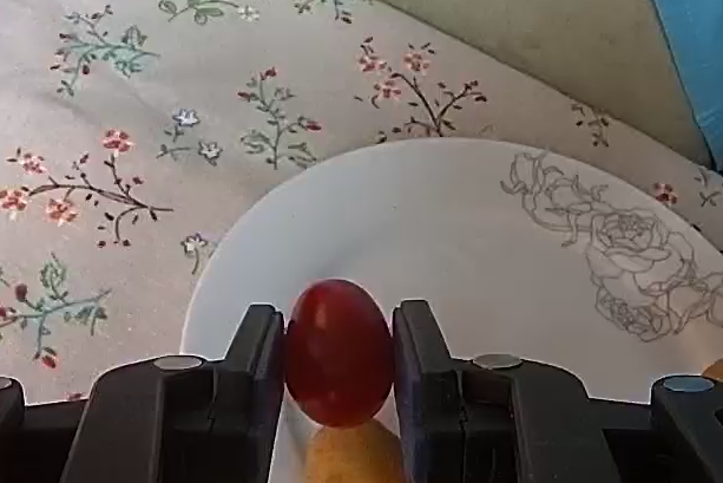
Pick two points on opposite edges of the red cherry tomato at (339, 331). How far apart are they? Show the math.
Real span ≈ 2.5 cm
Endpoints: (339, 280), (339, 426)
Span in the image = 426 − 280 = 146 px
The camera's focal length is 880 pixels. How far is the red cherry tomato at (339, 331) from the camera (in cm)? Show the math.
Depth = focal length × real span / span in the image = 880 × 2.5 / 146 = 15.1 cm
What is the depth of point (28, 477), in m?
0.09
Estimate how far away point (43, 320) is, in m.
0.26
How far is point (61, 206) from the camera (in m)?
0.29
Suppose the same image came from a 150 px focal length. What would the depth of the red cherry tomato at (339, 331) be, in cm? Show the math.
Depth = focal length × real span / span in the image = 150 × 2.5 / 146 = 2.6 cm
